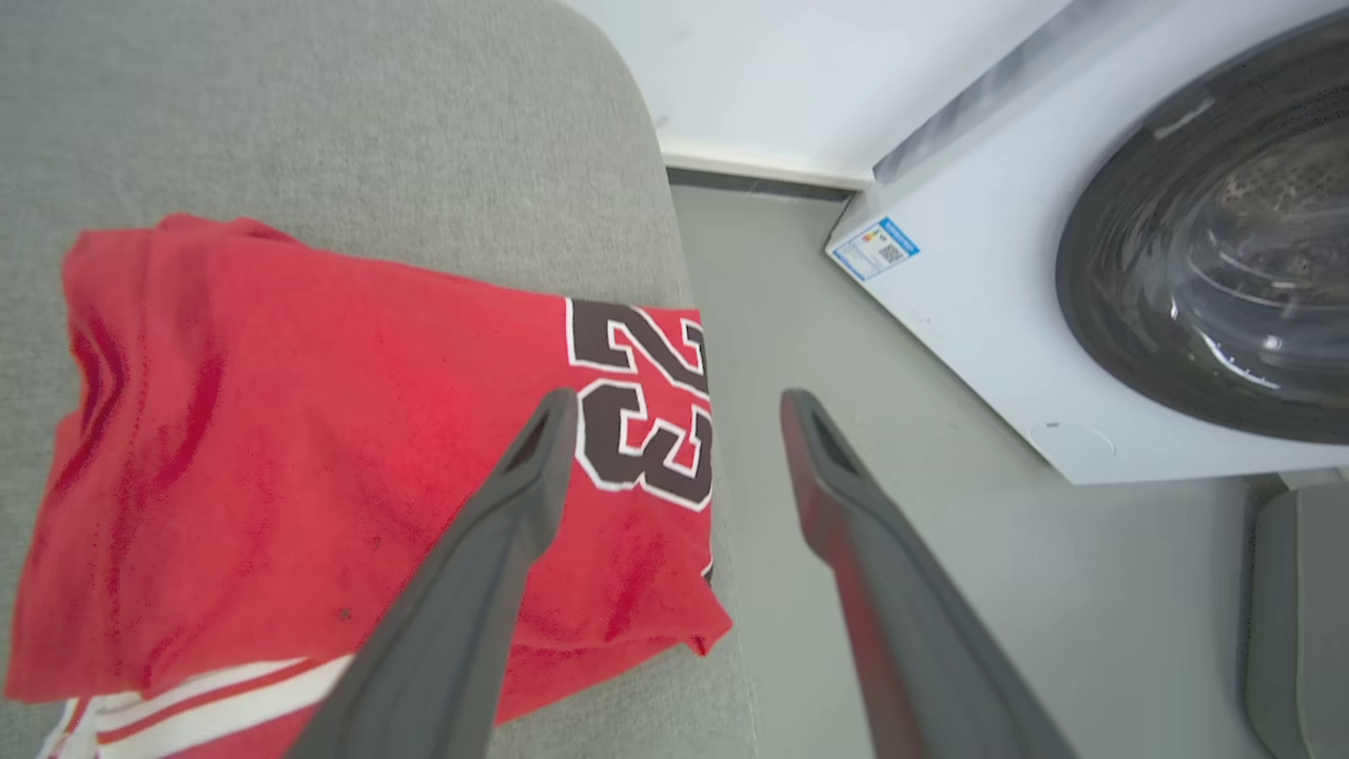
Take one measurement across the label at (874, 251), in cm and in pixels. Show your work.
Actual size ≈ 9.8 cm
Opposite edges: (847, 269), (903, 233)
Size in the image = sqrt((903 - 847)^2 + (269 - 233)^2) = 67 px
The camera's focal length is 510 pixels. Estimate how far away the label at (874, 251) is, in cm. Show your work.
Distance from the camera = focal length * actual size / size in the image = 510 * 9.8 / 67 = 74.6 cm
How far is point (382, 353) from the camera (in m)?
0.175
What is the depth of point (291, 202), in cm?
19.1
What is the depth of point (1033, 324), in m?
0.733
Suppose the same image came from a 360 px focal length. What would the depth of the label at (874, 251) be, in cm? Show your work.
Distance from the camera = focal length * actual size / size in the image = 360 * 9.8 / 67 = 52.7 cm
